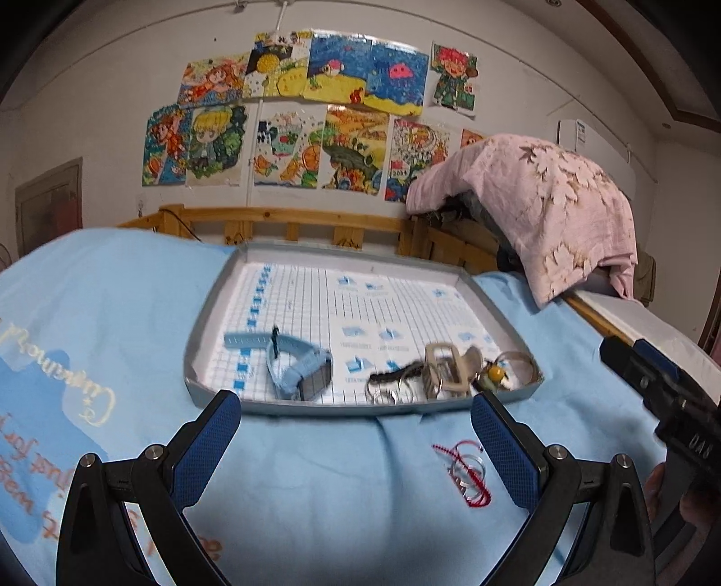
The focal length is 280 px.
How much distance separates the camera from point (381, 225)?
108.4 centimetres

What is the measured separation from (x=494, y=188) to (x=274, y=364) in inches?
22.18

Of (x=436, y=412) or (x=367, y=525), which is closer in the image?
(x=367, y=525)

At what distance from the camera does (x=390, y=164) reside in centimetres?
101.4

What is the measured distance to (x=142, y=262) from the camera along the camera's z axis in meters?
0.27

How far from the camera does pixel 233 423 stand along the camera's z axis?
9.6cm

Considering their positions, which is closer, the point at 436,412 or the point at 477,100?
the point at 436,412

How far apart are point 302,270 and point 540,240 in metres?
0.39

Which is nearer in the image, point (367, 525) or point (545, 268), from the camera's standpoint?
point (367, 525)

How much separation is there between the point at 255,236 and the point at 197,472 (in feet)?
3.62

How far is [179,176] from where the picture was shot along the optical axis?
2.920 ft

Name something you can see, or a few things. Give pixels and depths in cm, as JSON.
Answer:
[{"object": "blue bedsheet", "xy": [315, 496], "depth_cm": 14.9}, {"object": "blue watch", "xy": [300, 365], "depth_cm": 20.2}, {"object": "tray", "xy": [216, 288], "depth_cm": 27.6}]

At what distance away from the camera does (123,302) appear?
0.23m

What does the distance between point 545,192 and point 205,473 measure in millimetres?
601

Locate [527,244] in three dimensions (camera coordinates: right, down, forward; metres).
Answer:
(0.312, -0.128, 0.426)

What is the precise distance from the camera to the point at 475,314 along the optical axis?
1.265 ft

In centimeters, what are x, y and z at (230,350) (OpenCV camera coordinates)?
(-12.1, 3.5, 24.8)

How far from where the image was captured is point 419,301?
0.38 metres
